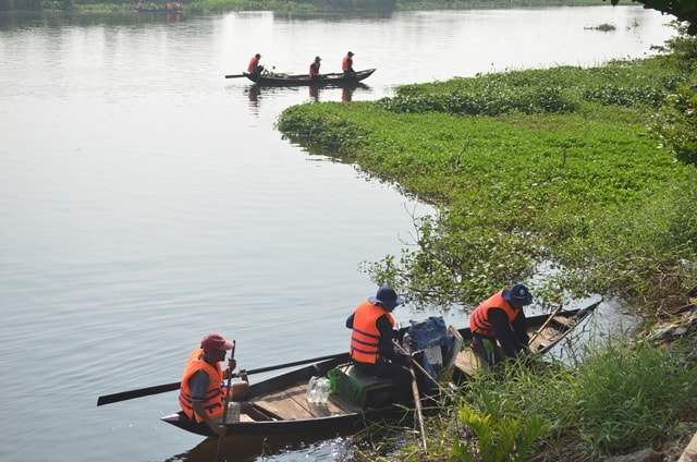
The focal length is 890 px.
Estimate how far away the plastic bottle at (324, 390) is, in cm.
1151.2
